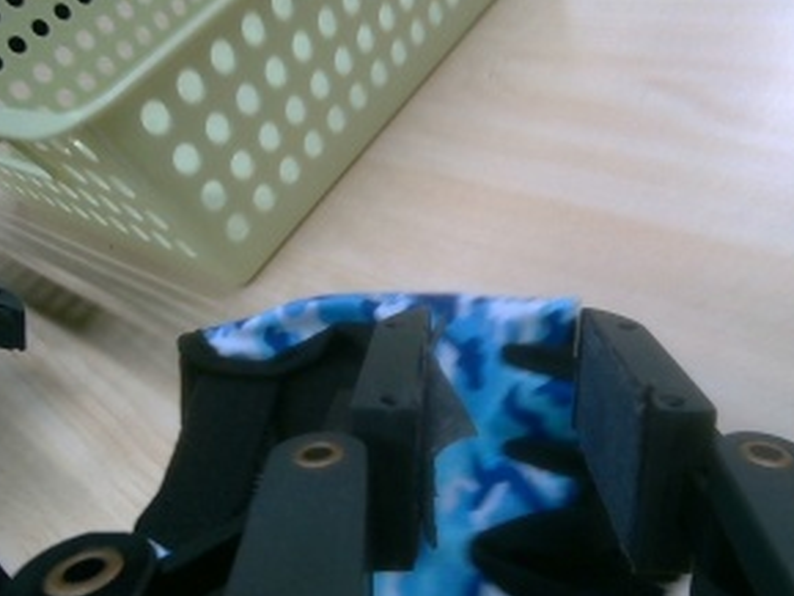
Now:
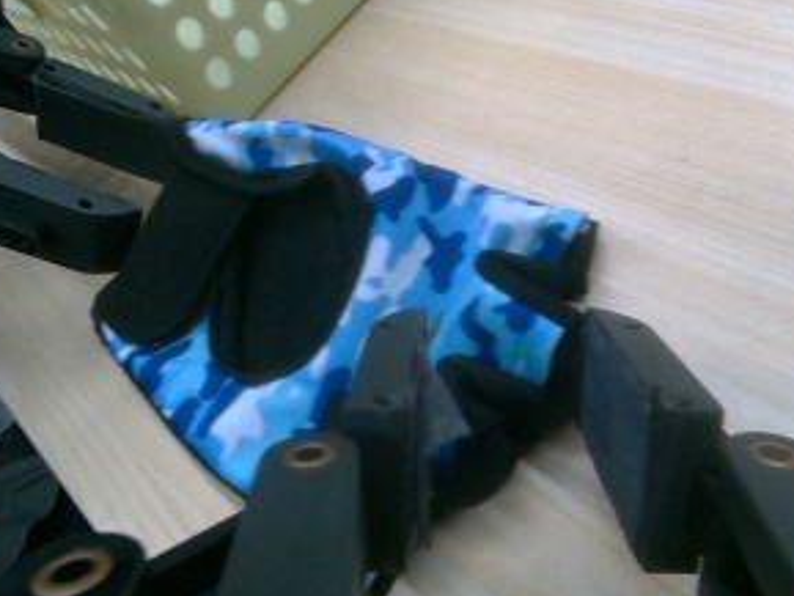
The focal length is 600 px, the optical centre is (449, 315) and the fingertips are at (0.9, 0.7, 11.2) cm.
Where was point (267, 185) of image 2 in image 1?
[292, 361]
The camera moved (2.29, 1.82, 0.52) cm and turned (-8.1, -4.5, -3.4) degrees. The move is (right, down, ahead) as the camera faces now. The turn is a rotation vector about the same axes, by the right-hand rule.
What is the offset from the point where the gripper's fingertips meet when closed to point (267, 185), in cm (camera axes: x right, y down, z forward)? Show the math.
In image 1: (292, 361)
Lens distortion: small
Without the rotation = (292, 361) rotated by (8.1, 4.5, 3.4) degrees = (342, 268)
Parallax in y = 268 - 185 = 83 px
Pixels from centre = 268 - 315 = -47 px
Depth = (focal length * move down - pixels from centre * move ahead) / parallax = (600 * 1.82 - (-47) * 0.52) / 83 = (1092 - (-24.44)) / 83 = 1116.44 / 83 = 13.5 cm
Right of the camera = (x - centre x) * depth / focal length = (267 - 449) * 13.5 / 600 = -4.1 cm
Down from the camera = (y - centre y) * depth / focal length = (185 - 315) * 13.5 / 600 = -2.9 cm
From the fingertips = (right, down, depth) - fingertips = (-4.1, -2.9, 13.5) - (0.9, 0.7, 11.2) = (-5.0, -3.6, 2.3) cm
If I closed now, would that point be between the fingertips? no
